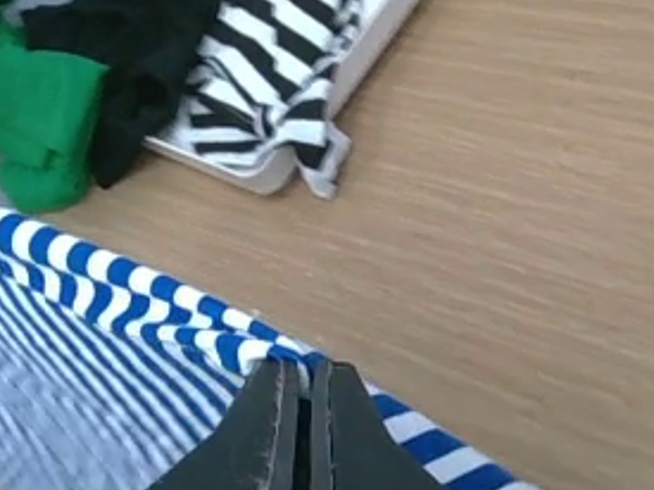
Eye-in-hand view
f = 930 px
depth check: the black garment at 120,29 vs the point at 514,120, which is farther
the black garment at 120,29
Compared with the green garment at 24,112, is the point at 250,469 closer to the camera?
yep
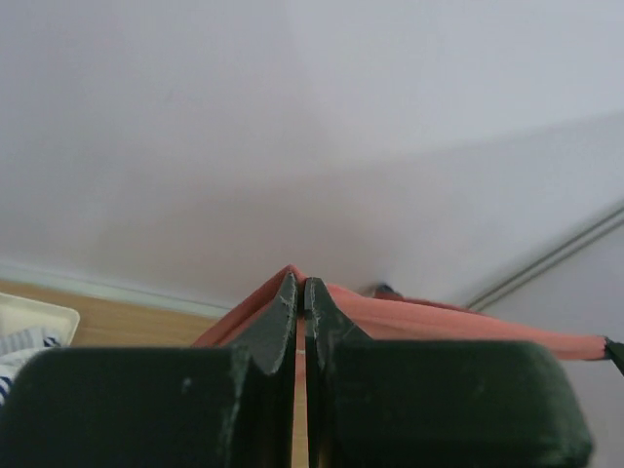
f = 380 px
depth check: the wall at 292,117 vs the point at 426,328, which is farther
the wall at 292,117
Compared with the point at 485,277, is the point at 526,102 closer to the camera?
yep
